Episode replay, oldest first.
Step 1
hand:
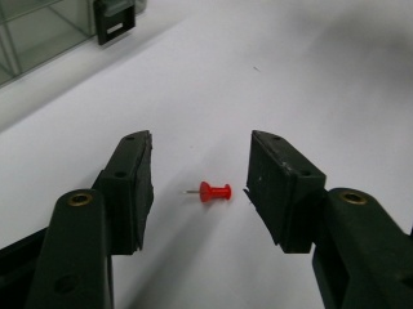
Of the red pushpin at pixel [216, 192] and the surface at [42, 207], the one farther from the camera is the red pushpin at pixel [216, 192].
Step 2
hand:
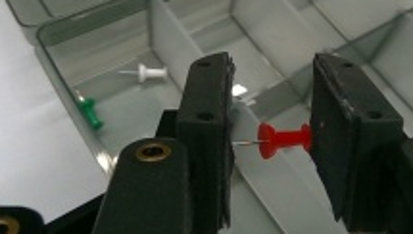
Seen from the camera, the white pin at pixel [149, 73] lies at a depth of 19.7 cm.
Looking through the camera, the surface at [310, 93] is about 19.8 cm away.
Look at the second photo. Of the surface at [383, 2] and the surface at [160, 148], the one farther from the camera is the surface at [383, 2].
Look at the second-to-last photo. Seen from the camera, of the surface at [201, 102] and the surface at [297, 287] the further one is the surface at [201, 102].
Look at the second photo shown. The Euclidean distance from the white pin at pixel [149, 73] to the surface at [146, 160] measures 13.0 cm.
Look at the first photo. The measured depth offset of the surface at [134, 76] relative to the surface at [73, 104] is 2.1 cm.
